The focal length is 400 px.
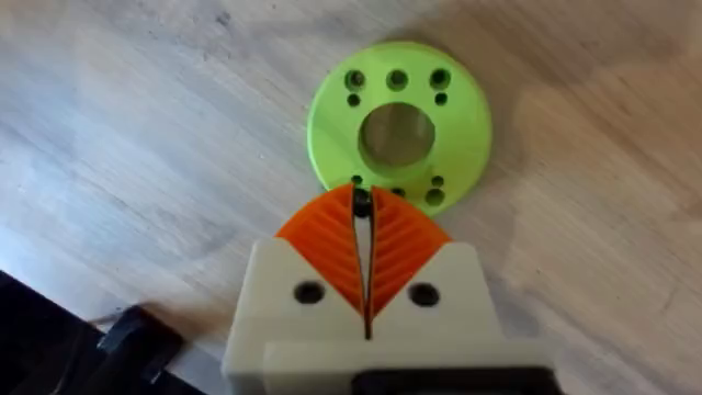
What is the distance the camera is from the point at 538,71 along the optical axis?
0.652 ft

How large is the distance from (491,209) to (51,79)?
0.26m

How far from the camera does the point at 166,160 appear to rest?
0.24 metres

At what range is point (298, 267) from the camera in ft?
0.50

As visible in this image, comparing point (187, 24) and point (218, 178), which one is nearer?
point (187, 24)

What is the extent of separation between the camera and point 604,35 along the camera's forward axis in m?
0.19

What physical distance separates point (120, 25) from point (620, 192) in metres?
0.28

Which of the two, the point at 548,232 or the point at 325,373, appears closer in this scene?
the point at 325,373

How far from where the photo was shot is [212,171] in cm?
23.9

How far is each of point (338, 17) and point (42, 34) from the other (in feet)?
0.54

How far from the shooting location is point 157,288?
0.28 m

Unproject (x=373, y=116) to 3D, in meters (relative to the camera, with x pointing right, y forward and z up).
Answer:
(0.009, 0.210, 0.039)

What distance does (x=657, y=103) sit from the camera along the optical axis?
19.8 centimetres

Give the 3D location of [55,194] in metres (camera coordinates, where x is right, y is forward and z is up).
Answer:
(-0.193, 0.258, -0.002)

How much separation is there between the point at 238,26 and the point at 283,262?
129 millimetres

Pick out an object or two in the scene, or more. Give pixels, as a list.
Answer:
- small dark screw [360,202]

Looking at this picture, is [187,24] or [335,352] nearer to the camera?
[335,352]

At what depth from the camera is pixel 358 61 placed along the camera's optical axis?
19.3 centimetres
